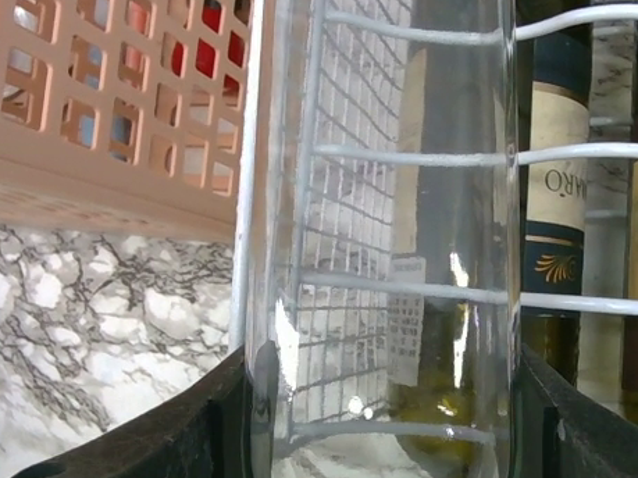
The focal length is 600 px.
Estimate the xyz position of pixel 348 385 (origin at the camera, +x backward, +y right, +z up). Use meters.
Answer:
(-0.110, 0.006, -0.027)

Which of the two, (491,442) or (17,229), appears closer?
(491,442)

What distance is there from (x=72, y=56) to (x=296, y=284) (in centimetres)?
14.3

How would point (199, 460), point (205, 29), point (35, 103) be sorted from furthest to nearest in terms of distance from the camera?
1. point (205, 29)
2. point (35, 103)
3. point (199, 460)

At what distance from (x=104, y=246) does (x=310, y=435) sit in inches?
11.66

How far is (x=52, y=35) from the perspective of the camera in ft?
0.679

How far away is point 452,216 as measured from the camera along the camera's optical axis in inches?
4.55

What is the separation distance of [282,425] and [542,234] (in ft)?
0.417

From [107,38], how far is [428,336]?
17.1 centimetres

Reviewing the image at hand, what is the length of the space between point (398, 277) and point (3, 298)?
360mm

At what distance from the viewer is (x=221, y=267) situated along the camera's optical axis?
34.2cm

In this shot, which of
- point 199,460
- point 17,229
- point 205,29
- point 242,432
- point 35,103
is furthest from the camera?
point 17,229

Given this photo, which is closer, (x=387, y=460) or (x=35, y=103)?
(x=387, y=460)

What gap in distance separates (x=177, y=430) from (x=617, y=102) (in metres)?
0.251

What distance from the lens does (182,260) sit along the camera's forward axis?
35.3cm

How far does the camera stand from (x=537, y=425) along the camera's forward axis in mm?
96

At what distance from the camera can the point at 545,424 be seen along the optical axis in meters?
0.091

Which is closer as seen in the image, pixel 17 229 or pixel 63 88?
pixel 63 88

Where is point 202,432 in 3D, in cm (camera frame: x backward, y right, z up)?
(-9.5, -1.8, -3.0)

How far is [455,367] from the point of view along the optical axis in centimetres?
11.0

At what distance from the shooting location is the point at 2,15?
190 mm

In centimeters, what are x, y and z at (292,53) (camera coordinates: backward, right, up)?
(-12.4, -0.5, 3.7)

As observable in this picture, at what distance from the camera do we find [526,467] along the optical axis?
10.5 cm
